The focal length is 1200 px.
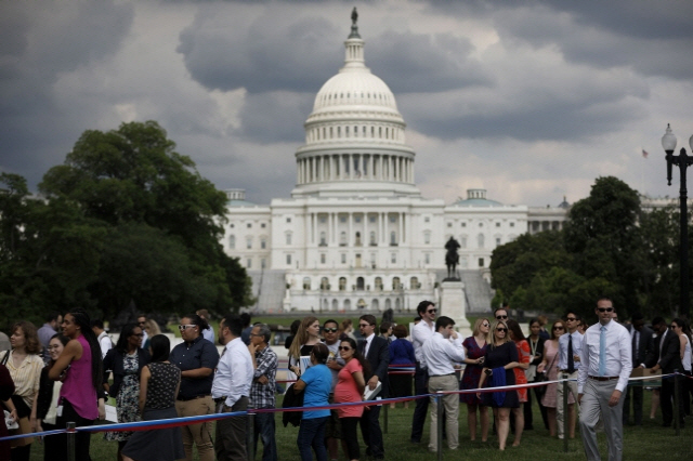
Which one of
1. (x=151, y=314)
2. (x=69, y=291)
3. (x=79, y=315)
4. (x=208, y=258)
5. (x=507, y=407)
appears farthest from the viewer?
(x=208, y=258)

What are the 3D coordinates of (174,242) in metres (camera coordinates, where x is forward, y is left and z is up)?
(57.41, 8.21, -0.60)

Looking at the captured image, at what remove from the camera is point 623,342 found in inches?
503

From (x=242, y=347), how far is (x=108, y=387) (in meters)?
3.57

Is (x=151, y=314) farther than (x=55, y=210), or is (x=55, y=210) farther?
(x=151, y=314)

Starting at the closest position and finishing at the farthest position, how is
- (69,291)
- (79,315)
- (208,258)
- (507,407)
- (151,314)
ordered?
(79,315), (507,407), (69,291), (151,314), (208,258)

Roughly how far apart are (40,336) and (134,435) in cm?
729

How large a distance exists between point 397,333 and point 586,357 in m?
6.55

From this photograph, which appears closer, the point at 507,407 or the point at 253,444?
the point at 253,444

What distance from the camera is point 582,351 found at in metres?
13.0

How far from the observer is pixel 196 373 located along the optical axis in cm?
1254

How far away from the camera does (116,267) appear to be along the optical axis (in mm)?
52688

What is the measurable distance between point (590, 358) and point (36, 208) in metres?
33.6

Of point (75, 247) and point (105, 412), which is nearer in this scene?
point (105, 412)

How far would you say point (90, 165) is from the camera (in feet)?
193

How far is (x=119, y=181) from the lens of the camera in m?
57.4

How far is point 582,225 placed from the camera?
61.8 metres

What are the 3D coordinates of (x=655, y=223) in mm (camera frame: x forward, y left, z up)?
(57625, -14844, 338)

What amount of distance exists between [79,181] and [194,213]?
22.2 ft

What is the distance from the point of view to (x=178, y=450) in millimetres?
11609

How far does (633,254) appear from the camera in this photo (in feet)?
191

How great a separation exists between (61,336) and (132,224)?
44967 mm

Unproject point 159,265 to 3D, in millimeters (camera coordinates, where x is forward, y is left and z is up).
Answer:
(52406, 8157, -1537)
